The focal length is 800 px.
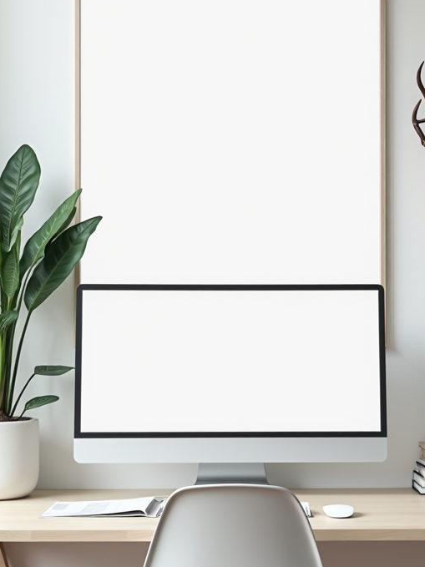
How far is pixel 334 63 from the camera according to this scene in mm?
2254

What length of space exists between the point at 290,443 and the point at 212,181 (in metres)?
0.76

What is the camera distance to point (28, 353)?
225 centimetres

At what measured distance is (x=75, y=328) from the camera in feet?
7.08

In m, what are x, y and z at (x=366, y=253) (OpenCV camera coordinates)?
(0.43, -0.08, 2.24)

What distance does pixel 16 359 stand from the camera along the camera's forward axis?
7.08 ft

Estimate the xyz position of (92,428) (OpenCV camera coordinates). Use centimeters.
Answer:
(-30, 36, 200)

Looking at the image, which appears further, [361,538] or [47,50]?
[47,50]

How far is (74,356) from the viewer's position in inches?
87.5

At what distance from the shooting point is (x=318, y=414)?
2.01 meters

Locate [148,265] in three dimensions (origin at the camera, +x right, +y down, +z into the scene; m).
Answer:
(-0.18, -0.05, 2.23)

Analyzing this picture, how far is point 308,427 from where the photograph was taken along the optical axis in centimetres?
200

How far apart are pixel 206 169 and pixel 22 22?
0.67 meters

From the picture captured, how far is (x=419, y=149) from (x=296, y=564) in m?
1.29

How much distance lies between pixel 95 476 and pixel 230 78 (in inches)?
46.2

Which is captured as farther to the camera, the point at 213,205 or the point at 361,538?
the point at 213,205

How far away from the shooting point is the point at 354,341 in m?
2.03

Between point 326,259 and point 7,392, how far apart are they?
3.08 ft

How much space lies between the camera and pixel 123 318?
203cm

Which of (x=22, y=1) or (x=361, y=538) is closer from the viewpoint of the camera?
(x=361, y=538)

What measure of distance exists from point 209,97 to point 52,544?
1.32m
